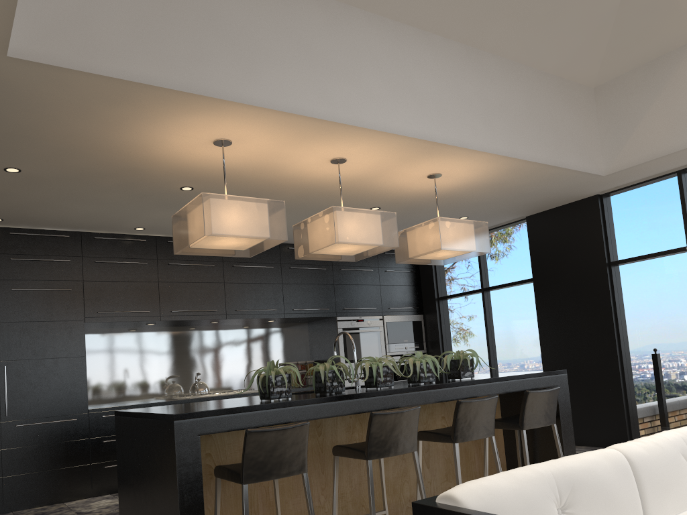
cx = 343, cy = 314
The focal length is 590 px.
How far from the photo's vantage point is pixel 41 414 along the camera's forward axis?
531cm

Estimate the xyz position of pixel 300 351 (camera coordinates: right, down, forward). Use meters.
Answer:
(-0.55, 0.48, 7.68)

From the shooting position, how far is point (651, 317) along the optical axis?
5.58 meters

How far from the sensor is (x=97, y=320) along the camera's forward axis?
5671mm

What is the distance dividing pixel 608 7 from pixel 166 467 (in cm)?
445

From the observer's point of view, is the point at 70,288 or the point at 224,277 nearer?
the point at 70,288

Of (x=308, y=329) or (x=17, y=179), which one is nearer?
(x=17, y=179)

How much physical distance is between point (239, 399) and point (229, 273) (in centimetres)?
272

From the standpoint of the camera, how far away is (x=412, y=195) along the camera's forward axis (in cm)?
541

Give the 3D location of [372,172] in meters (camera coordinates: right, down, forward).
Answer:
(0.23, -1.12, 4.67)

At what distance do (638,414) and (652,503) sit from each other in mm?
3636

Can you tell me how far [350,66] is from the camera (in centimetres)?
378

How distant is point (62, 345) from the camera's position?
215 inches

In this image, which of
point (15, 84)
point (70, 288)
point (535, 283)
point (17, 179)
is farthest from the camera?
point (535, 283)

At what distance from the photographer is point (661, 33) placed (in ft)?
15.2

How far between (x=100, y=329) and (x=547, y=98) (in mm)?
4927

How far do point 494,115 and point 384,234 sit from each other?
1350 mm

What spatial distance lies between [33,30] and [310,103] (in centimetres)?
149

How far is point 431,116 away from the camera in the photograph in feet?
13.6

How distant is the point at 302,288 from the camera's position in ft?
23.0

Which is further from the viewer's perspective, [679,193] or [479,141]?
[679,193]

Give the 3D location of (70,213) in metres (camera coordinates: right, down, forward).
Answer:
(-2.36, -0.87, 5.10)

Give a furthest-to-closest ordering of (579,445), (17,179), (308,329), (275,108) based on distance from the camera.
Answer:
(308,329) → (579,445) → (17,179) → (275,108)
